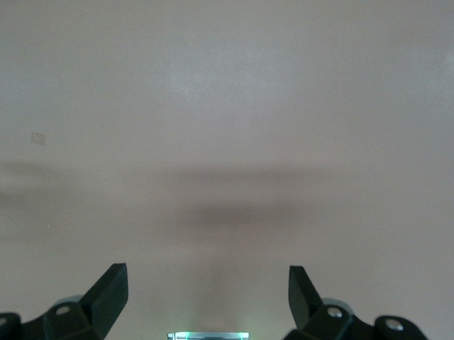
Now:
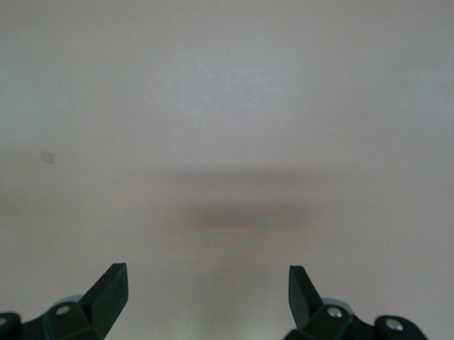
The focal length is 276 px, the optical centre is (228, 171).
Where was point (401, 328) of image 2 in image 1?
on the gripper
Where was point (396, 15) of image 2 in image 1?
out of view
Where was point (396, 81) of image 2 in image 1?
[388, 58]
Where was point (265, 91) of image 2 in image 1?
[257, 68]
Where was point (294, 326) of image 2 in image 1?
on the gripper
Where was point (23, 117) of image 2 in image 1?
[12, 97]
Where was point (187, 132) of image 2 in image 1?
[179, 111]
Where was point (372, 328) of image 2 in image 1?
on the gripper
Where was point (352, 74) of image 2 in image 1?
[343, 51]
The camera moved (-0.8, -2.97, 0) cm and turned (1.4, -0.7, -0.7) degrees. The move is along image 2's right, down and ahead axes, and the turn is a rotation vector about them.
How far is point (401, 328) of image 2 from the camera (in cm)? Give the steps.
In image 1: it moves with the camera, so can't triangulate
Depth ≈ 9.3 cm
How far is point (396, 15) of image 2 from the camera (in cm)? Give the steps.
In image 1: out of view, so can't triangulate
Depth ≈ 51.7 cm
